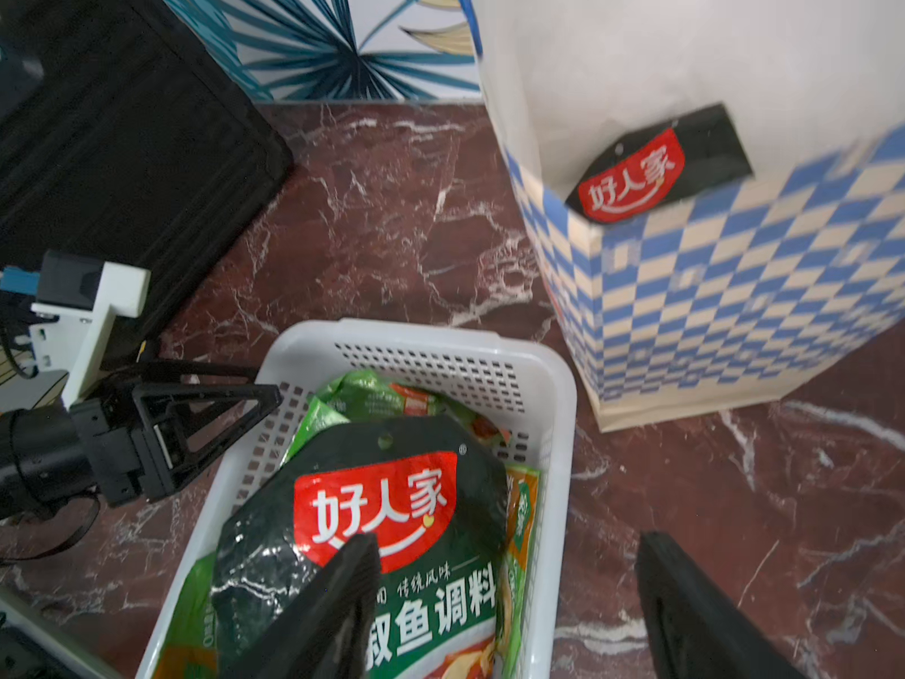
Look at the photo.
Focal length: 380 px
In camera coordinates, the white basket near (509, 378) has a depth of 30.6 centimetres.
The displacement from the fingertips to the bag near (826, 246) in the end-effector frame is 10.6 centimetres right, 5.6 centimetres up and 6.4 centimetres forward.
The gap from the gripper tips to the red logo near (396, 501) is around 15.9 centimetres.
The horizontal offset in the image from the tool tip to the white basket is 0.1 centimetres right.
